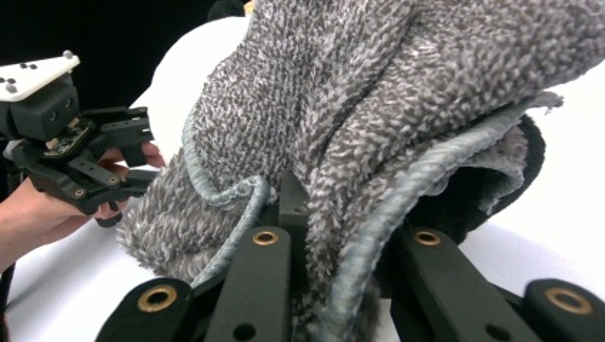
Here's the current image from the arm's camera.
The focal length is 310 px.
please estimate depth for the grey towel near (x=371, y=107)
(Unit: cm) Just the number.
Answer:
7.5
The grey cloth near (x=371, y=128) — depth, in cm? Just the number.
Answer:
7.2
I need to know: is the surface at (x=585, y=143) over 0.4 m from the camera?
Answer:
No
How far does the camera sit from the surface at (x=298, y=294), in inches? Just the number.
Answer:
3.1
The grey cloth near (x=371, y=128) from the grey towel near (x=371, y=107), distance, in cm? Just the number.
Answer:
0.6
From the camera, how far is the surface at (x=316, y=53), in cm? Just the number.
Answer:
8.8
